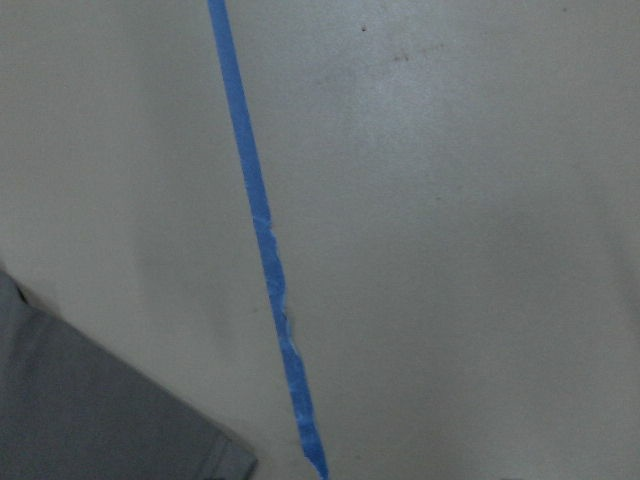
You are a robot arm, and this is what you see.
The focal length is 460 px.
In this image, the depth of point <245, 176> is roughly 24.9 centimetres.
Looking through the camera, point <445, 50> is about 24.1 centimetres away.
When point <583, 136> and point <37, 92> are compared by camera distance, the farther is point <37, 92>.
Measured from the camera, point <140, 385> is 24.4 centimetres away.
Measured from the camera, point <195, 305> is 24.5 centimetres away.
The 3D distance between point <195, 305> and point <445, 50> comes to 18.7 centimetres.
